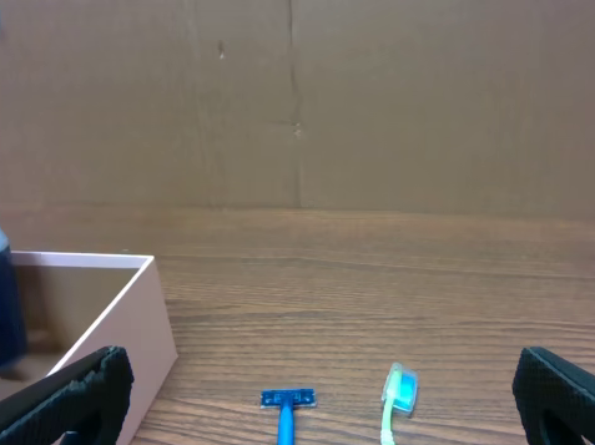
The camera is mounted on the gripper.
Query: From the fingertips, how far forward (along the gripper axis) is the box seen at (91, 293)?
A) 21 cm B) 13 cm
Result: A) 21 cm
Query: I'm aiming for the box: left or right from here?
A) left B) right
Result: A) left
